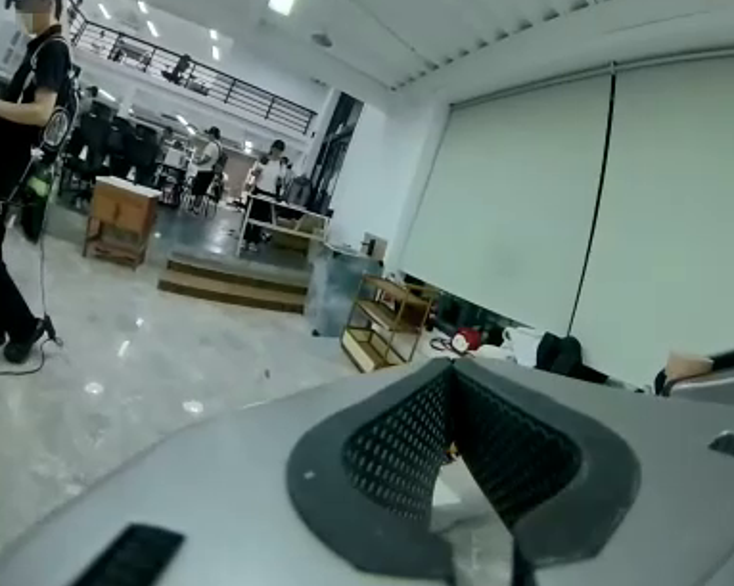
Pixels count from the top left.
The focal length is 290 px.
Q: How far is the point at (481, 45) from where the picture was taken? (Unit: metres) Just the number.
A: 1.70
Q: Could you estimate how far the point at (355, 0) is from the camera? (Unit: metres) Just the number.
A: 1.65
Q: What depth would a depth sensor at the camera report for the point at (656, 345)? (Unit: metres) Just the number.
A: 0.96
Q: Ranking the point at (315, 71) and the point at (286, 77) by distance from the camera, which comes out farther?
A: point at (286, 77)
Q: What's the camera's distance to the point at (426, 156)? (Unit: metres) Just the number.
A: 2.56
Q: Depth reading at the point at (317, 54)? (Unit: metres) Just the number.
A: 2.69
